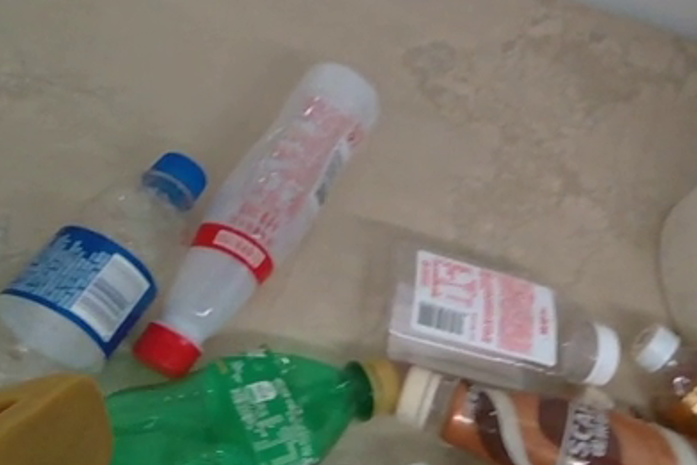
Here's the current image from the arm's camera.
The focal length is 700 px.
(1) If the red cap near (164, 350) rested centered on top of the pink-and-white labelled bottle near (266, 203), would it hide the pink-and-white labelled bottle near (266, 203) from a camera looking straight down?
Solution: no
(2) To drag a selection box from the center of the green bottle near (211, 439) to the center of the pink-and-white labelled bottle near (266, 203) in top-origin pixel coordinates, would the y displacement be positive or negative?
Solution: negative
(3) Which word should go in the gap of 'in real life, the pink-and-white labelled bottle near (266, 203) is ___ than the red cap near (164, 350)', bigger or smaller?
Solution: bigger
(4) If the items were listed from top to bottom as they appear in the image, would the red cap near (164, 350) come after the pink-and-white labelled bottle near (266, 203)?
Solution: yes
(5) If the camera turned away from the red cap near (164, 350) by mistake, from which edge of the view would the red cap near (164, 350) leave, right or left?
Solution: left
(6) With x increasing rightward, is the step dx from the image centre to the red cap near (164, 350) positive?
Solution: no
